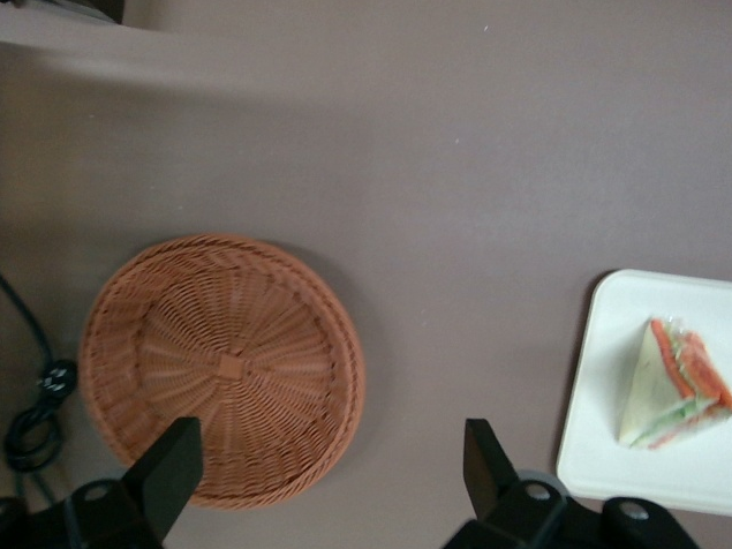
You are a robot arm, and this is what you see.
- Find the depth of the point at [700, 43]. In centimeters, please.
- About 44.3 cm
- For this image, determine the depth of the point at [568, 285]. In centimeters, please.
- About 48.3 cm
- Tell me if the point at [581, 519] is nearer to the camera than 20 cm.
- Yes
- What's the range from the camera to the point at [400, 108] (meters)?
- About 0.460 m
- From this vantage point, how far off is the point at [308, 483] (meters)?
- About 0.464 m
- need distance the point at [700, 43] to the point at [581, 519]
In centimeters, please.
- About 52.8 cm
